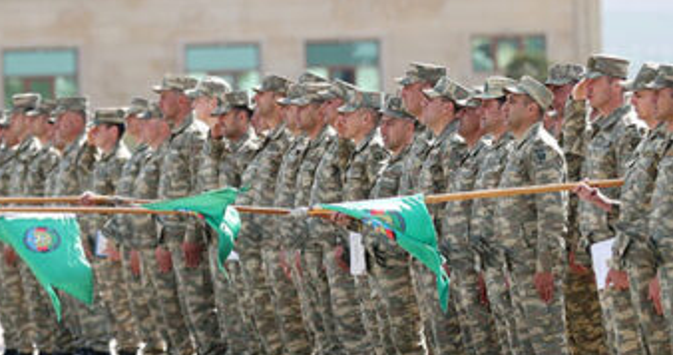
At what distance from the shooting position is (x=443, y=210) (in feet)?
50.2

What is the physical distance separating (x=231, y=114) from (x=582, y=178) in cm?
413

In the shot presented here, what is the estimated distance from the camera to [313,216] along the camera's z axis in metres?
16.6

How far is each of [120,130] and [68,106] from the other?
3.01 feet

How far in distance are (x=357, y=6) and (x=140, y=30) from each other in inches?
164

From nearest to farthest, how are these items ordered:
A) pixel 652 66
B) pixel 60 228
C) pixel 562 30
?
pixel 652 66 → pixel 60 228 → pixel 562 30

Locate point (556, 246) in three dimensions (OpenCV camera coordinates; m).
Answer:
(1.21, 0.38, 14.26)

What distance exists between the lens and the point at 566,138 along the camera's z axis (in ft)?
52.1

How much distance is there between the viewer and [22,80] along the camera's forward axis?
163ft

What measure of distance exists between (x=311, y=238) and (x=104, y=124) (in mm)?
3856

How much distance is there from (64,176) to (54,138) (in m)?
0.79

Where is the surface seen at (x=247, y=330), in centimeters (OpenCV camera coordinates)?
(-62, 106, 1806)

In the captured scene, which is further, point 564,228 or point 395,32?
point 395,32

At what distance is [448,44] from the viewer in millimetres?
49561

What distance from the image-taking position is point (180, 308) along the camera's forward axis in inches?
751

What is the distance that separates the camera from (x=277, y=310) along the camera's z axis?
17492mm

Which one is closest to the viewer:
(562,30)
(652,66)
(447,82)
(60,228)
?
(652,66)

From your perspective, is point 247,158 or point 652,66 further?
point 247,158

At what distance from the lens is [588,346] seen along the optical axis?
15636mm

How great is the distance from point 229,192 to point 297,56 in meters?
31.8

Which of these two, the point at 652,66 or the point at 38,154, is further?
the point at 38,154

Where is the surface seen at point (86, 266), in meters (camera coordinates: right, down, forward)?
(-1.84, 0.65, 19.24)

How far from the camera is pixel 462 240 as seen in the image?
1488 cm
